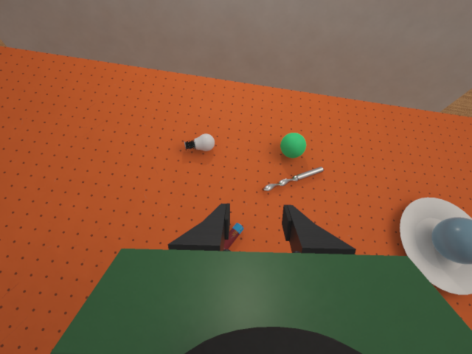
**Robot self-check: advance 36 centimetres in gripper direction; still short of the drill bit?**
no

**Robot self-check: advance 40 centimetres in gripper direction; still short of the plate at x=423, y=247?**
no

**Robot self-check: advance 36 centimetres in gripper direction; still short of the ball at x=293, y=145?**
no

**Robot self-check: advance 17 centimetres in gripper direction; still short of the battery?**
no

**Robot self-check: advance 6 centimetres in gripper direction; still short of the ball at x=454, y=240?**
yes

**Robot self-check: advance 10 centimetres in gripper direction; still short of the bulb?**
yes

